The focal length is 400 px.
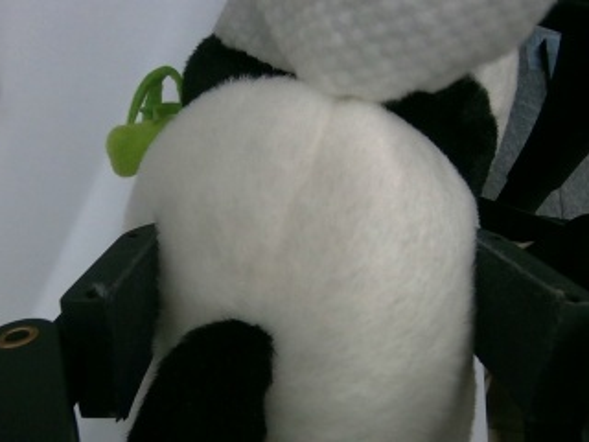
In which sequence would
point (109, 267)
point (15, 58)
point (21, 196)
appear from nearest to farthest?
point (109, 267) < point (21, 196) < point (15, 58)

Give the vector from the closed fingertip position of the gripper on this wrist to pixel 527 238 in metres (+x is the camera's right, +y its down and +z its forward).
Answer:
(0.251, 0.012, 0.337)

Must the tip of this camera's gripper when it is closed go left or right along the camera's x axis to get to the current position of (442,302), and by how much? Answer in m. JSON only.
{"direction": "right", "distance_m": 0.025}

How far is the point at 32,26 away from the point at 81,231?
0.595 feet

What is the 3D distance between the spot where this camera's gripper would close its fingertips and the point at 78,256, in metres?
0.164

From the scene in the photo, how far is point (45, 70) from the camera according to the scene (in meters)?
0.272

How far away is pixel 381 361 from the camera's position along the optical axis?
0.242ft

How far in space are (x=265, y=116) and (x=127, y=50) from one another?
0.241m

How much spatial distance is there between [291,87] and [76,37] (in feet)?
0.874

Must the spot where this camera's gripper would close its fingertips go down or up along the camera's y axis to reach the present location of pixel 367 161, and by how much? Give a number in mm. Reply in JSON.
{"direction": "up", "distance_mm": 18}

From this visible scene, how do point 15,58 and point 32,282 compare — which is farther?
point 15,58

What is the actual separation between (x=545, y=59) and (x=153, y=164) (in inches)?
59.62

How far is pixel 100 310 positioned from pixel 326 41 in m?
0.076

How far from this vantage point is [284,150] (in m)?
0.079

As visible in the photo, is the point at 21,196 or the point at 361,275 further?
the point at 21,196

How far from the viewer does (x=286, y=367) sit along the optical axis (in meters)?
0.073

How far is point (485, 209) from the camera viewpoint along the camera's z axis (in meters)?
0.472

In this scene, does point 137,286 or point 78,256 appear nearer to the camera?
point 137,286

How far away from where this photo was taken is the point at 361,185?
0.073 meters

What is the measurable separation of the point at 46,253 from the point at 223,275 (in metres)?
0.190

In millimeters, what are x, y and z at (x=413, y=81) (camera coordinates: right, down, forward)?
(28, -33, 96)

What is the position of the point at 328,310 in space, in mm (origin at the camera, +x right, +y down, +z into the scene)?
(6, 16, 73)

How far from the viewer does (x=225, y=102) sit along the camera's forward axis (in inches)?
3.56

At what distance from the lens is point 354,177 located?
0.241 feet

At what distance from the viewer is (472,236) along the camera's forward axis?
0.286ft

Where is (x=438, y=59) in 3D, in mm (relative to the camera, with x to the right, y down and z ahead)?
(33, -37, 92)

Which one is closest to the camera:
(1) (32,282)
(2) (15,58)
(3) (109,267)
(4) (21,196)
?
(3) (109,267)
